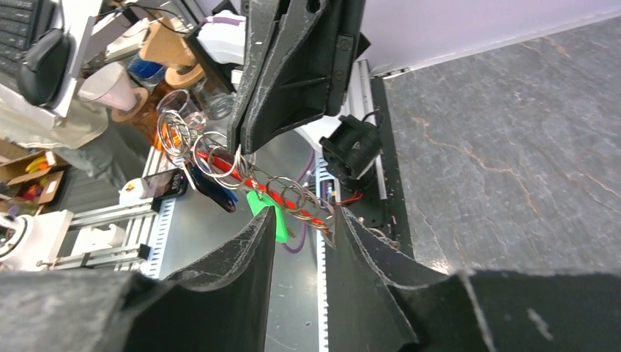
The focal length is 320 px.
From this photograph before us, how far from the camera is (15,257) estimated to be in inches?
27.05

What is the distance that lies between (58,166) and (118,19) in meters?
2.345

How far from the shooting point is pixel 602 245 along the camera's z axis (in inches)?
16.36

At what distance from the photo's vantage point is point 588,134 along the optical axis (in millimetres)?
489

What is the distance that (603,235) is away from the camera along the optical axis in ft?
1.380

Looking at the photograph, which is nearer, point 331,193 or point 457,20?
point 331,193

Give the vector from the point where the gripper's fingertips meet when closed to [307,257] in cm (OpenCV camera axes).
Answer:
(0.0, 12.1, 39.7)

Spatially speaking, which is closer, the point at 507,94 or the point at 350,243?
the point at 350,243

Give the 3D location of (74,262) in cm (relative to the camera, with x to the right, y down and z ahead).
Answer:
(-52.7, 19.2, 70.1)

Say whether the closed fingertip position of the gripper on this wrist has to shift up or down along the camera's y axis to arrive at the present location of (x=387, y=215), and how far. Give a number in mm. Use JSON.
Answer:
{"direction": "down", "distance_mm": 48}

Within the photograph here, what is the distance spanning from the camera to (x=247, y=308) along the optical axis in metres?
0.080

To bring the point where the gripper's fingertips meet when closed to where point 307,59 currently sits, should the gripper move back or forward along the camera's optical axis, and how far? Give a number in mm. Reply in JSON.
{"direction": "forward", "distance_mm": 34}

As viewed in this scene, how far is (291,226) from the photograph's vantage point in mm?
586

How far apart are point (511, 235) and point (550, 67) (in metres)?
0.335

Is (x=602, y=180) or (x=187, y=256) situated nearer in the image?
(x=602, y=180)

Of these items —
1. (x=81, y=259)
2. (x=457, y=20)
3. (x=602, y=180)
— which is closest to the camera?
(x=602, y=180)

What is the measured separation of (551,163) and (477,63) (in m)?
0.253

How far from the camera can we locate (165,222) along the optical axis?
27.36 inches

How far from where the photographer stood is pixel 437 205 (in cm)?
51.6

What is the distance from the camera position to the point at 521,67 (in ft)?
1.935

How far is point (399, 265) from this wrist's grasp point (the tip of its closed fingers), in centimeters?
7.3

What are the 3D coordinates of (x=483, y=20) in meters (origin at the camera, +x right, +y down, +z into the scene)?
(0.359, -0.320, 0.643)

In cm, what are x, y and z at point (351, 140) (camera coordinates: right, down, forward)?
(6.2, -5.3, 46.3)

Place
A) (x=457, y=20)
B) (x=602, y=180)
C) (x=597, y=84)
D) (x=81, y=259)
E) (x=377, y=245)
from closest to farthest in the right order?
(x=377, y=245)
(x=602, y=180)
(x=597, y=84)
(x=457, y=20)
(x=81, y=259)

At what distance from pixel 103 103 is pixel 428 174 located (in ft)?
2.142

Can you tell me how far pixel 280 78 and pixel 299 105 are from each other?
0.042m

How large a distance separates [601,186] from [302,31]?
20.61 inches
